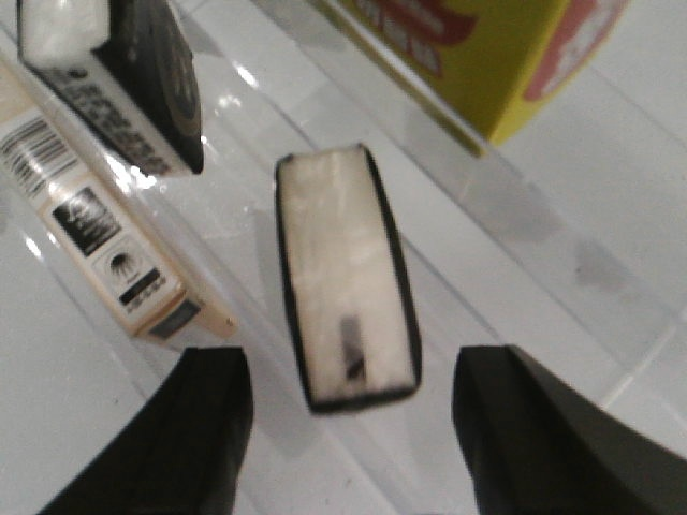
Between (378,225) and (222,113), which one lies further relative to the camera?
(222,113)

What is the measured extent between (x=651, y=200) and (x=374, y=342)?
235 millimetres

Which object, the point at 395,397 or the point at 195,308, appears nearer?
the point at 395,397

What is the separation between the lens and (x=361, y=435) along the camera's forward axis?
0.245m

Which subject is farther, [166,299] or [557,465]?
[166,299]

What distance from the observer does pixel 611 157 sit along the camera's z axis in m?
0.285

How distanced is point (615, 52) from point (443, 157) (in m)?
0.120

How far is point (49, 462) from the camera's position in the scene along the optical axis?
0.799 feet

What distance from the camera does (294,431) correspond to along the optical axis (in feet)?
0.808

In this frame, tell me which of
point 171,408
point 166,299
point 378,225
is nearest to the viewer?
point 171,408

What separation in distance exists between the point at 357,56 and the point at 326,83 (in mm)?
25

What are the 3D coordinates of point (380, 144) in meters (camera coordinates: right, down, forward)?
(0.022, -0.055, 0.287)

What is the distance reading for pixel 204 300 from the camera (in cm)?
19.5

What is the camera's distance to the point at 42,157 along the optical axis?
190mm

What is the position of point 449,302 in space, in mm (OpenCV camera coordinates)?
(54, 28, 263)

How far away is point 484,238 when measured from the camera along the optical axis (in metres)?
0.273

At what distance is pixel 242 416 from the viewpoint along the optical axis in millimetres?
109

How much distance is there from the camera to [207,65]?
300mm

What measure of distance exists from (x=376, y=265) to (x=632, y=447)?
0.184ft

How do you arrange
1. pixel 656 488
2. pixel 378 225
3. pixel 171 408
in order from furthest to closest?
pixel 378 225
pixel 171 408
pixel 656 488

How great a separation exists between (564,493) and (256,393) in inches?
7.53

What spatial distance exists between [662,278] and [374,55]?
0.630 ft

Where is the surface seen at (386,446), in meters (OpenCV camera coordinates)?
(0.022, 0.093, 0.244)
